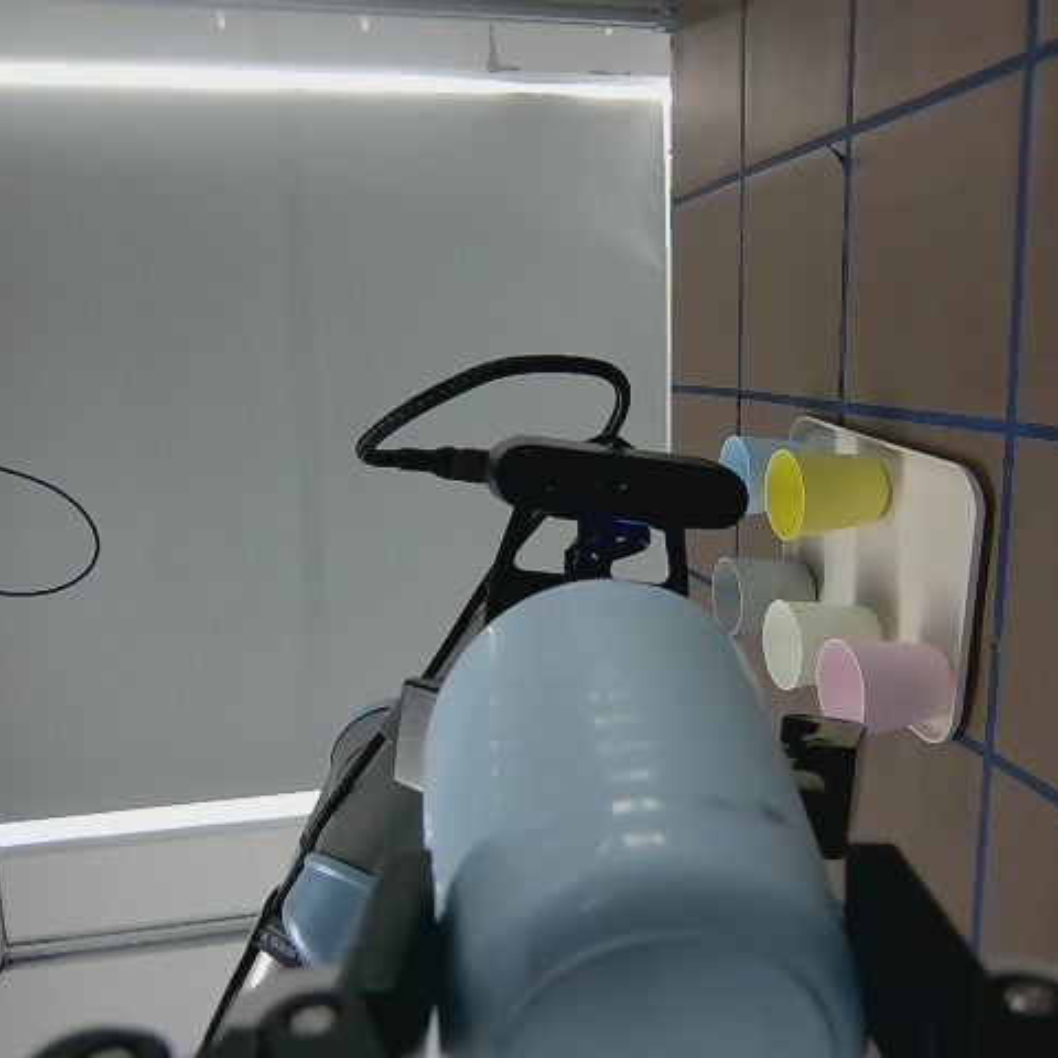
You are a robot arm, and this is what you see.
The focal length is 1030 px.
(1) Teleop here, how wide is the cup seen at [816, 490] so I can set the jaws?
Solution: 6 cm, roughly.
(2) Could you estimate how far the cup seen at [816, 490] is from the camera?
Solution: The cup seen at [816, 490] sits about 84 cm away.
